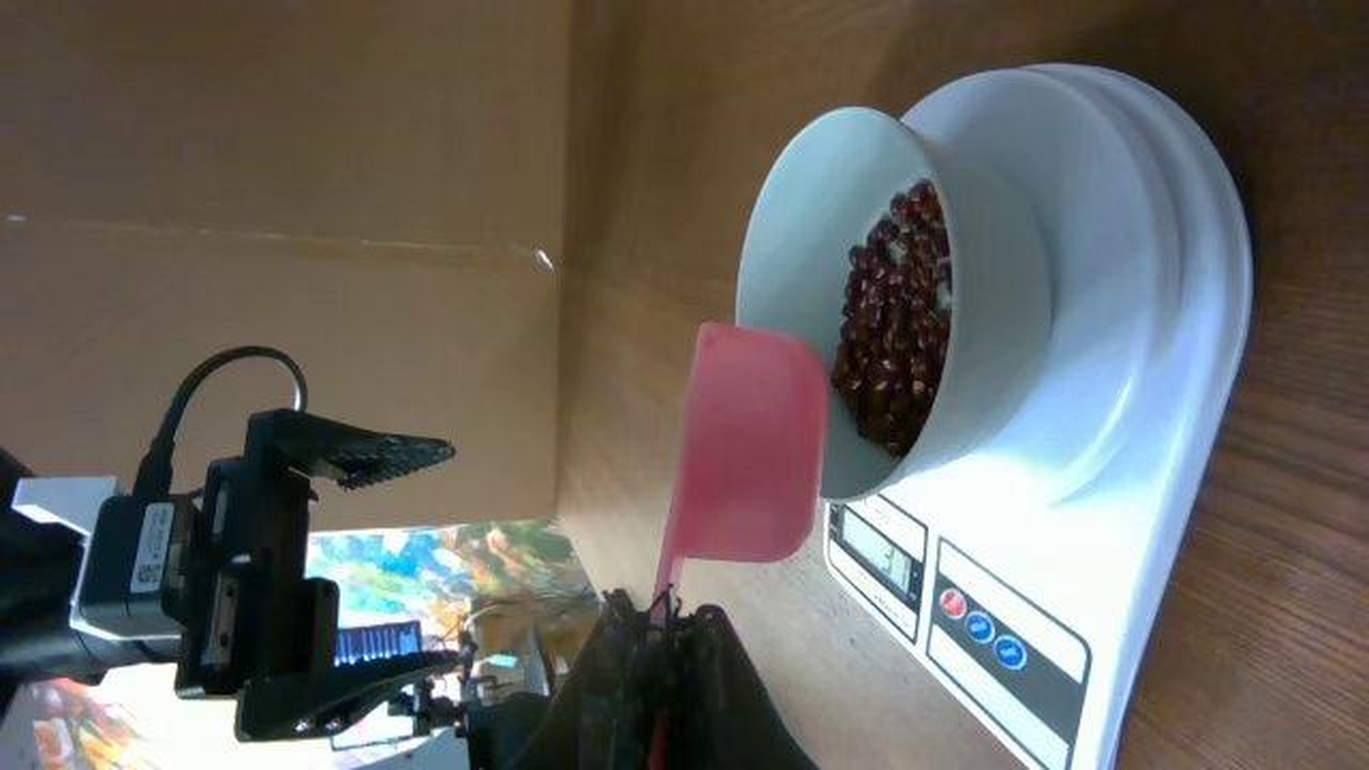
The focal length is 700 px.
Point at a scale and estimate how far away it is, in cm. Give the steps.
Pixel: (1006, 557)
Edges: (979, 717), (1104, 72)
Size in pixels = sqrt((1104 - 979)**2 + (717 - 72)**2) = 657 px
Physical size ~ 21.6 cm
Depth = focal length * physical size / size in pixels = 700 * 21.6 / 657 = 23.0 cm
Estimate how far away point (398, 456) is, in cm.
33.5
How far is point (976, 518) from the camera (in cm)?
24.1
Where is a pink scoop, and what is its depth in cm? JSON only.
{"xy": [743, 505], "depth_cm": 10.9}
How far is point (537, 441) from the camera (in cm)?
105.7
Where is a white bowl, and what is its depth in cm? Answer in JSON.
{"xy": [858, 157], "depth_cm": 23.2}
